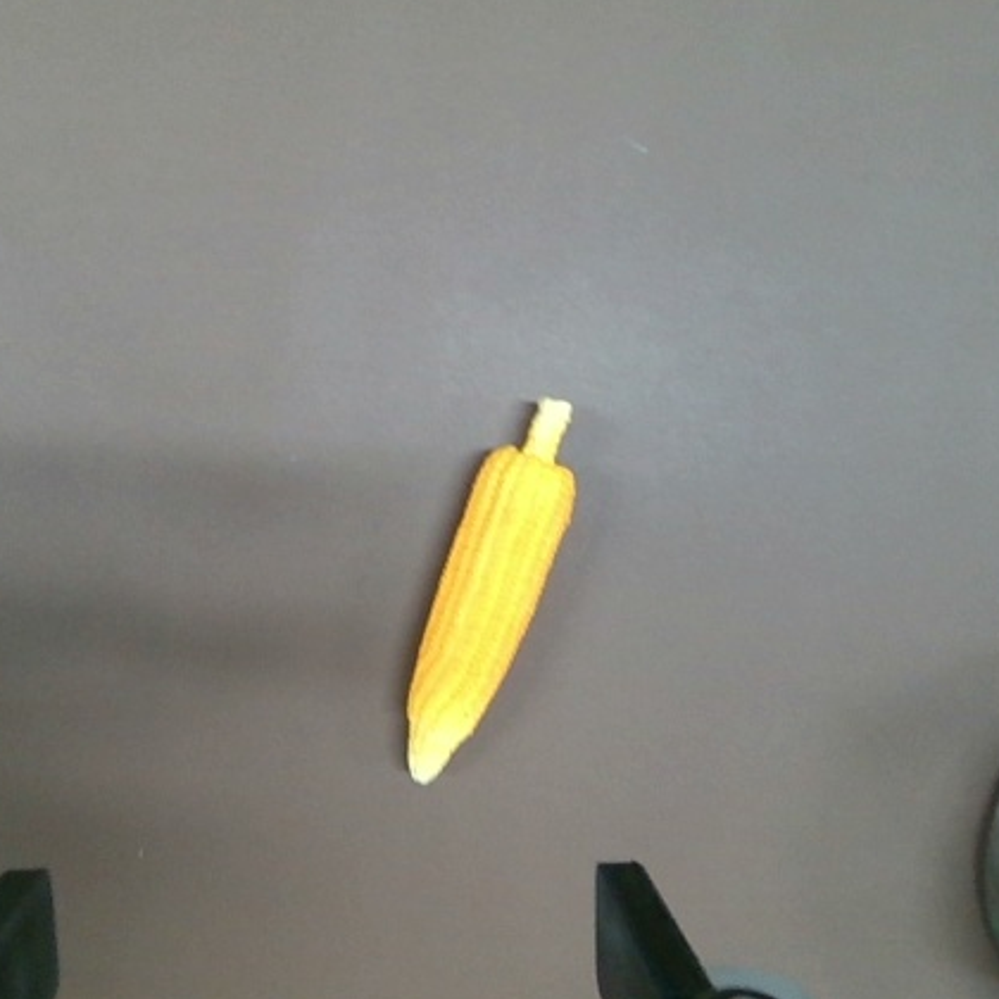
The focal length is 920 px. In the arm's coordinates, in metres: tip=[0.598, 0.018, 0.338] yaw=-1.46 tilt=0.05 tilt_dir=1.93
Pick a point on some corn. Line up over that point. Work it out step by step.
Corn: at (495, 591)
Where the gripper would land: (391, 572)
Gap right in the picture ≈ 0.052 m
Gap up in the picture ≈ -0.002 m
Picture right, in the arm's axes = (cos(yaw), sin(yaw)) = (cos(-1.46), sin(-1.46)) = (0.111, -0.994)
Picture up, in the arm's axes = (-sin(yaw), cos(yaw)) = (0.994, 0.111)
Move = gap right * picture right + gap up * picture up = 0.052 * (0.111, -0.994) + (-0.002) * (0.994, 0.111) = (0.004, -0.052) m
New position = tip + move = (0.598, 0.018) + (0.004, -0.052) = (0.602, -0.034) m
Distance to move = sqrt(0.004^2 + (-0.052)^2) = 0.052 m
Lined up before the move (within 0.02 m)? 0.052 >= 0.02, so no
